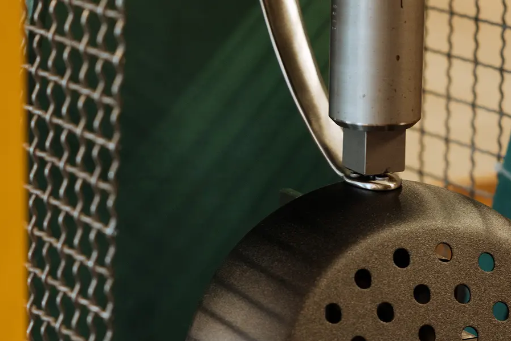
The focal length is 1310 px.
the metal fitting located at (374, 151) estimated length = 28 mm
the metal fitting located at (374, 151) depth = 615 mm
